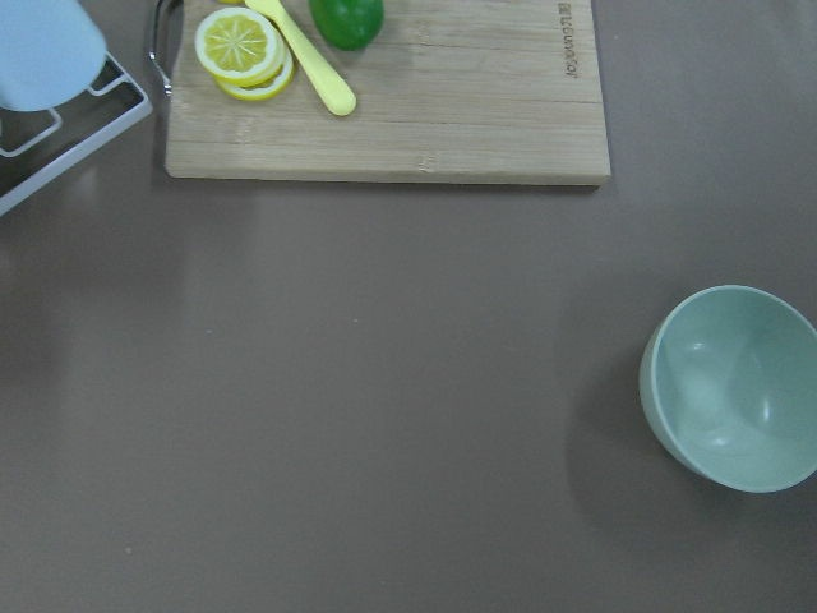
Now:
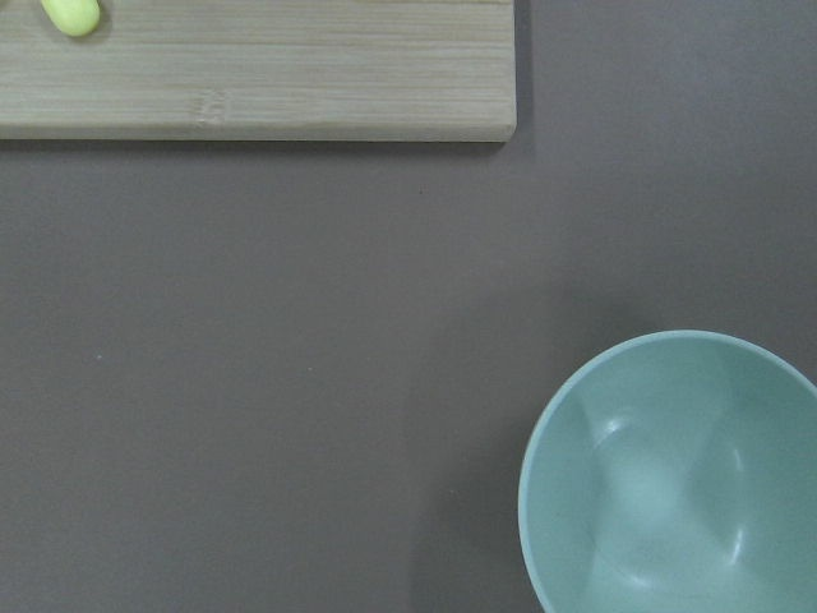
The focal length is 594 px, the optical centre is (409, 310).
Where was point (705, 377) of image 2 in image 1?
[737, 319]
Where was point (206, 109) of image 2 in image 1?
[424, 162]
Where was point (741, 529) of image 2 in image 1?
[765, 409]
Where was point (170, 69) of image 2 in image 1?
[400, 138]
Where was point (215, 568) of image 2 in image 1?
[444, 453]
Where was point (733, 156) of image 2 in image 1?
[732, 195]
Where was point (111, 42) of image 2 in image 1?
[362, 120]
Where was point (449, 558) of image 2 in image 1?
[590, 442]
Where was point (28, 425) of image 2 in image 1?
[314, 364]
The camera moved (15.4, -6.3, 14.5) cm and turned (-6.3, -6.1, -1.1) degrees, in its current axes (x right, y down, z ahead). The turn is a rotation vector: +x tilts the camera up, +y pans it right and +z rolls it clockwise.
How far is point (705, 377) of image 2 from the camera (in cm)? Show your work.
Same point in image 1: (737, 319)
Lens distortion: small
With the camera's turn undone = (737, 319) rotated by (6.3, 6.1, 1.1) degrees = (827, 259)
Disparity in x = 827 − 705 = 122 px
Pixels from centre = 827 − 409 = 418 px
Depth = (focal length × move right − pixels from centre × move ahead) ÷ disparity = (594 × 15.4 − 418 × 14.5) ÷ 122 = (9147.6 − 6061) ÷ 122 = 3086.6 ÷ 122 = 25.3 cm
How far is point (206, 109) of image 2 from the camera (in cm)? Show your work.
Same point in image 1: (424, 162)
Lens distortion: small
With the camera's turn undone = (424, 162) rotated by (6.3, 6.1, 1.1) degrees = (493, 90)
Disparity in x = 493 − 206 = 287 px
Pixels from centre = 493 − 409 = 84 px
Depth = (focal length × move right − pixels from centre × move ahead) ÷ disparity = (594 × 15.4 − 84 × 14.5) ÷ 287 = (9147.6 − 1218) ÷ 287 = 7929.6 ÷ 287 = 27.6 cm
